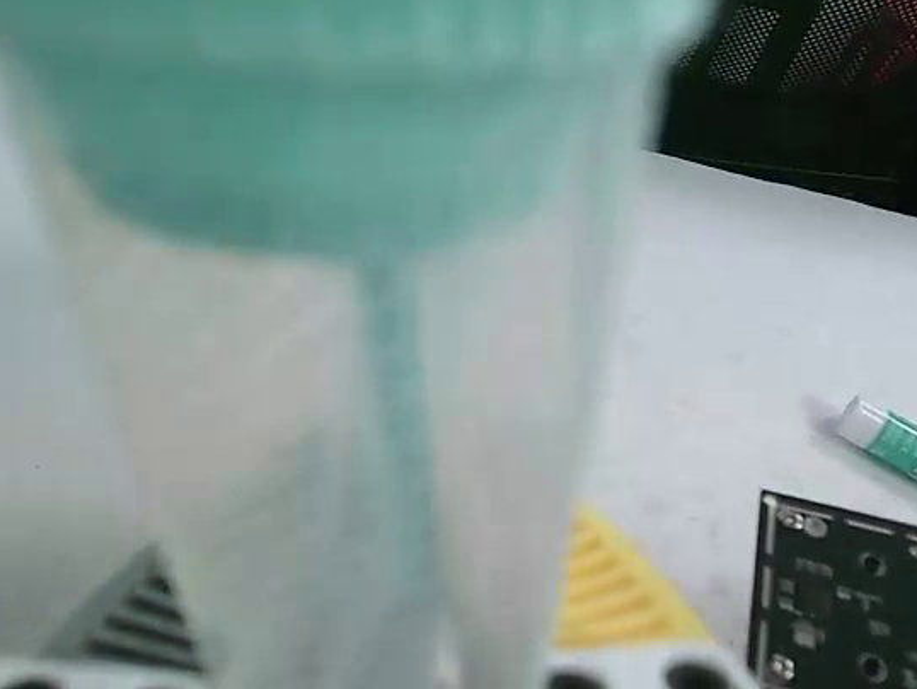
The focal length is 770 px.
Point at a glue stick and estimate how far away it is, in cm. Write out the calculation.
Location: (900, 442)
Edge pixels: (887, 465), (912, 422)
Size in the image = √((912 − 887)² + (465 − 422)²) = 50 px
Actual size ≈ 2.0 cm
Depth = focal length × actual size ÷ size in the image = 770 × 2.0 ÷ 50 = 30.8 cm
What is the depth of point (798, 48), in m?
0.539
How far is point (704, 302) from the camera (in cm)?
36.5
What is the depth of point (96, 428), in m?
0.280
